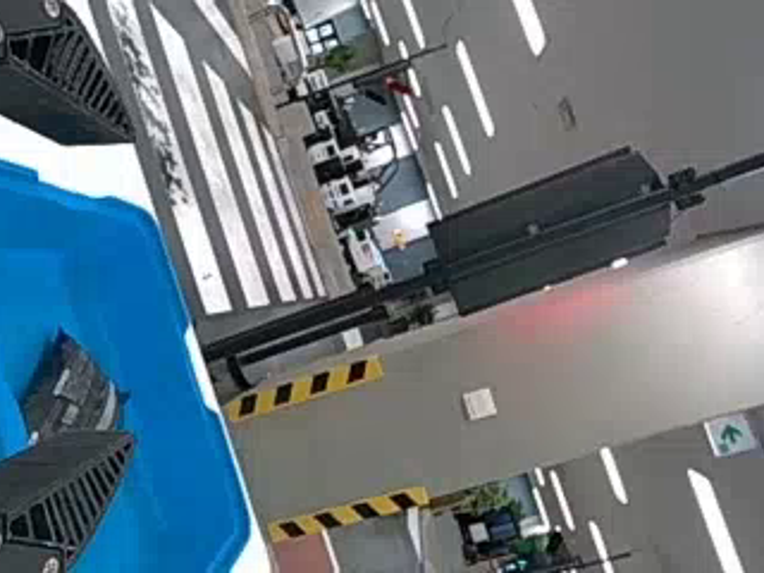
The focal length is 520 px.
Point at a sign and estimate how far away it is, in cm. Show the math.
Location: (731, 433)
Edge pixels: (710, 440), (754, 430)
Apparent size = sqrt((754 - 710)^2 + (440 - 430)^2) = 45 px
Real size ≈ 24.7 cm
Distance = focal length * real size / apparent size = 520 * 24.7 / 45 = 285.4 cm
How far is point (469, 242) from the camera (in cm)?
169.4
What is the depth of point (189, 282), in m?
2.594
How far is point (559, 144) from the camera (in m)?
4.615
